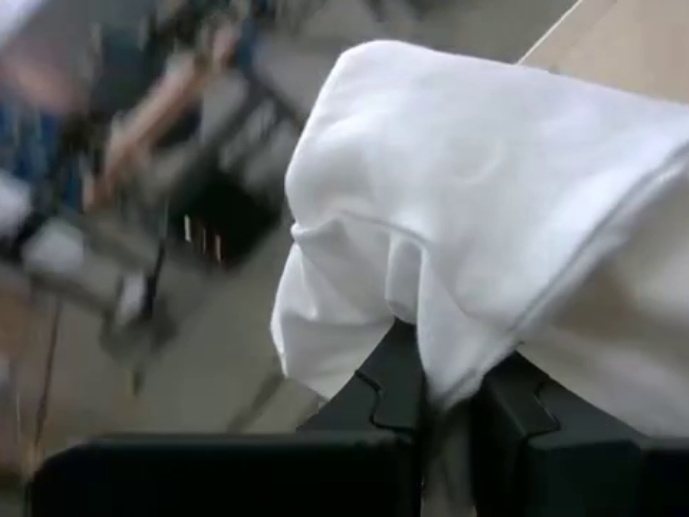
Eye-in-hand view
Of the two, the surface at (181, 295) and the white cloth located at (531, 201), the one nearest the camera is the white cloth located at (531, 201).
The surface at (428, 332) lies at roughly 85 mm from the camera.
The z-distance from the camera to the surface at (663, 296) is 94 mm.
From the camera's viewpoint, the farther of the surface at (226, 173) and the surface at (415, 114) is the surface at (226, 173).
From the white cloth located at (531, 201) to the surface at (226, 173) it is 2783 mm.
